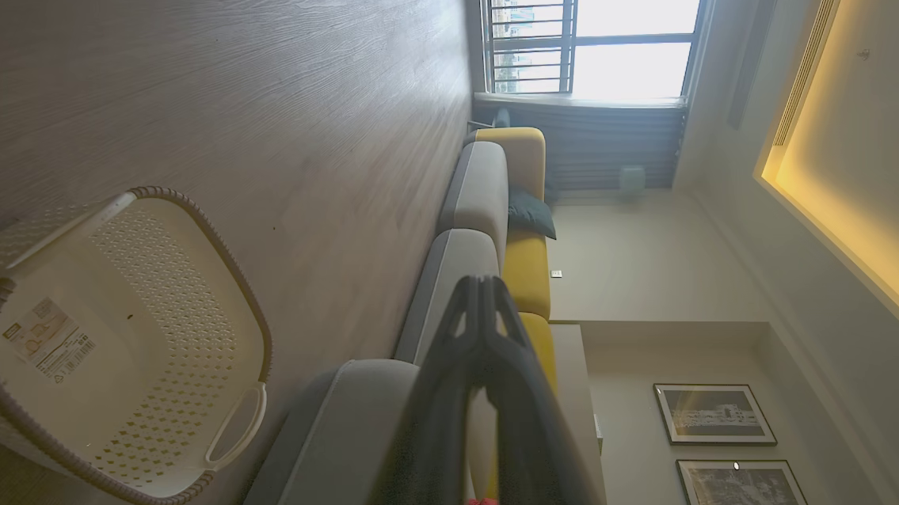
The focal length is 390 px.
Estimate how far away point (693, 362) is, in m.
2.492
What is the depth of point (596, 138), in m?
3.627
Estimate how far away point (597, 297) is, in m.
2.690
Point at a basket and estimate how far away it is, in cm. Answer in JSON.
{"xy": [106, 346], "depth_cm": 43.4}
